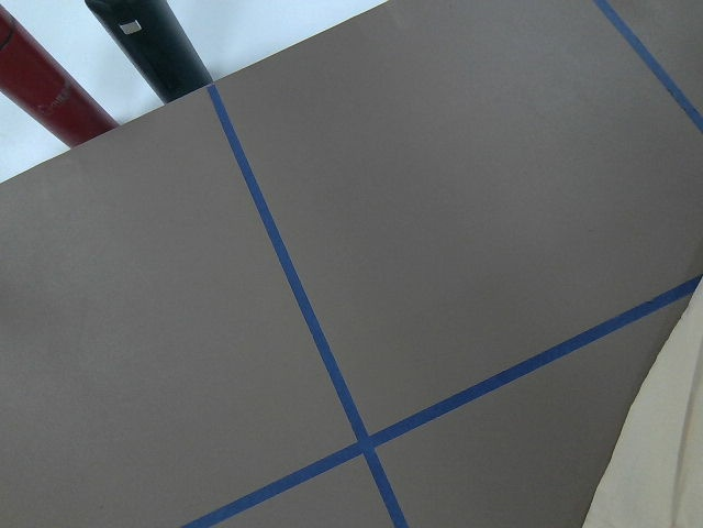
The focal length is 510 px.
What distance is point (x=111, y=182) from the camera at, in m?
The camera is 0.527 m from point (x=111, y=182).
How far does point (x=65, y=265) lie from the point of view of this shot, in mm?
Looks like 506 mm.
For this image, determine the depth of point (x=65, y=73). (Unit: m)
Close to 0.529 m.
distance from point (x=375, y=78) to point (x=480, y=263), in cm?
About 22.2 cm.
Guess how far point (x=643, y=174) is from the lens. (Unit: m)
Roughly 0.463 m.
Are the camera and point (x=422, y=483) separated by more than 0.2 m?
yep
